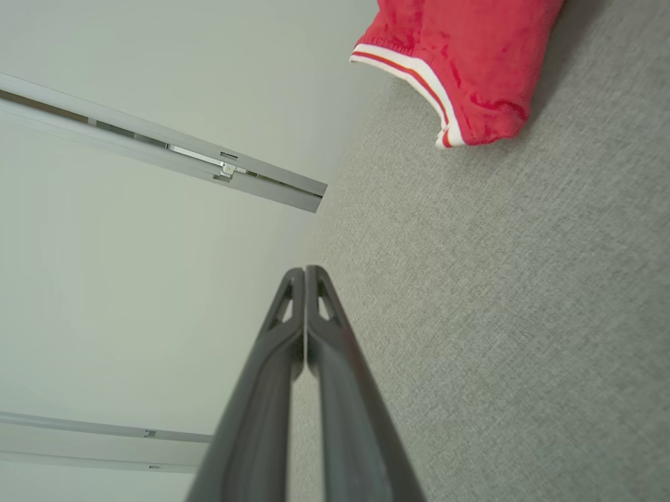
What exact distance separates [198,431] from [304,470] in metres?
1.115

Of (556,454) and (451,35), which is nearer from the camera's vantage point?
(556,454)

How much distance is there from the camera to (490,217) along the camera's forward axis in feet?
0.631

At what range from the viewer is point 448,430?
18.2 cm

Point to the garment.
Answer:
(462, 63)

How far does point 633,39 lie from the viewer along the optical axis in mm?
151

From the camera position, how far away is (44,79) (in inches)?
21.83

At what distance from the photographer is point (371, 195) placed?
0.313 metres

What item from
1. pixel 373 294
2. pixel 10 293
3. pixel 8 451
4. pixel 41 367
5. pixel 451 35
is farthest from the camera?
pixel 8 451

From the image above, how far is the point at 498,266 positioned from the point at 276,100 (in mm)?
602

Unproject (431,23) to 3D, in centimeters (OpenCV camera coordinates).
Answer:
(6.3, -14.9, 22.9)

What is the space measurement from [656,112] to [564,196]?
43 mm

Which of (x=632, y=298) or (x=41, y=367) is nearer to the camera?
(x=632, y=298)

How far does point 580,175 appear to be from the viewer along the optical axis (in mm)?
158

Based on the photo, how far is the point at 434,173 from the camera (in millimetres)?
242

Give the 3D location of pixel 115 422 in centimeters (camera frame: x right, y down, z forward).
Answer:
(-75.0, 59.3, 108.6)

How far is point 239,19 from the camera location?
0.578 meters

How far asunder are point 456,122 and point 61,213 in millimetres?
826
